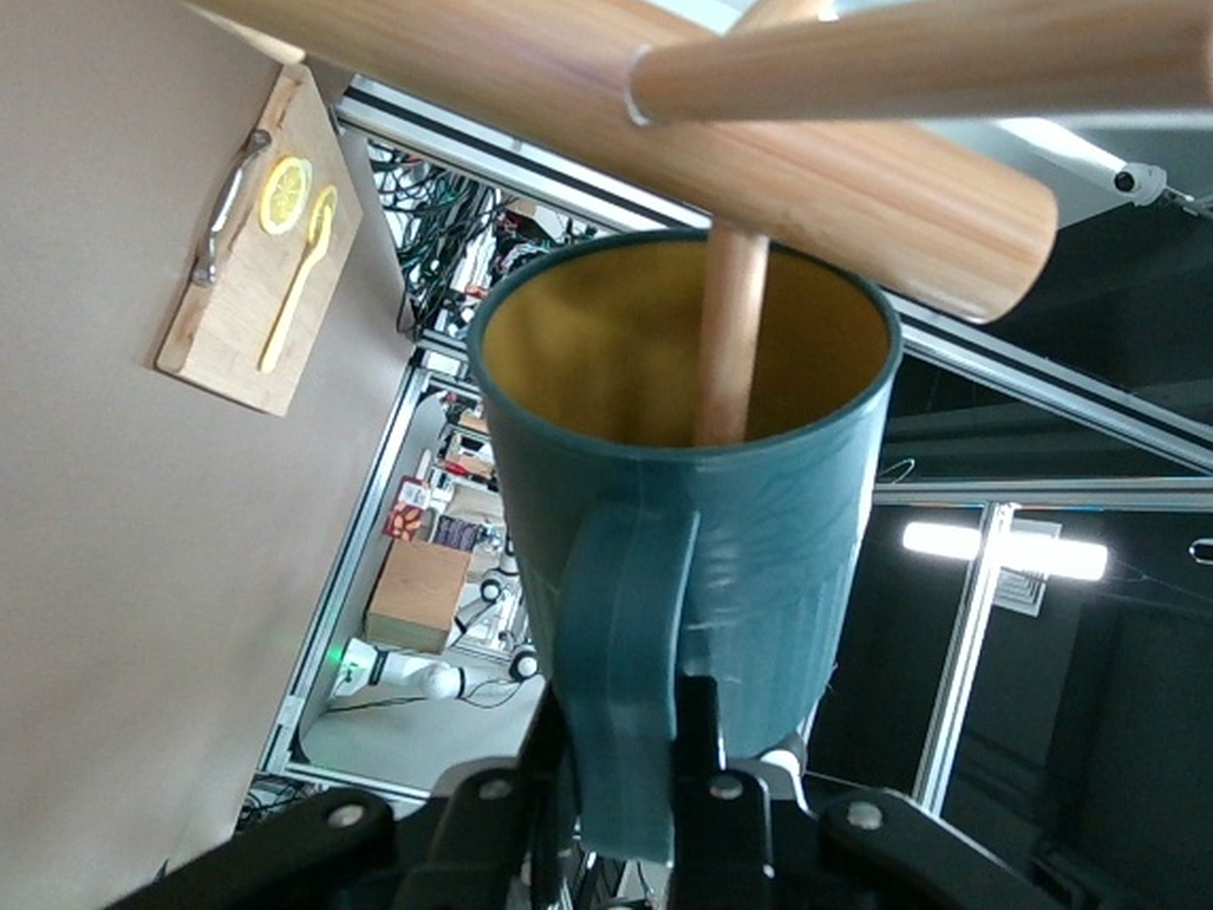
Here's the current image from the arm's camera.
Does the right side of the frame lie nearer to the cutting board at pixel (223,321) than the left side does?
no
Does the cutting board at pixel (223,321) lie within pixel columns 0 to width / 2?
yes
